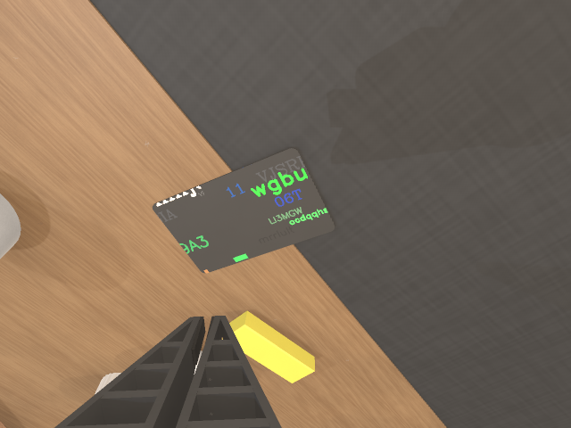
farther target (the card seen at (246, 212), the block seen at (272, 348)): the block
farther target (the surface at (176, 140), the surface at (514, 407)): the surface at (514, 407)
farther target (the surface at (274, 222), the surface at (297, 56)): the surface at (274, 222)
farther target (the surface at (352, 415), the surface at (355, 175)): the surface at (352, 415)
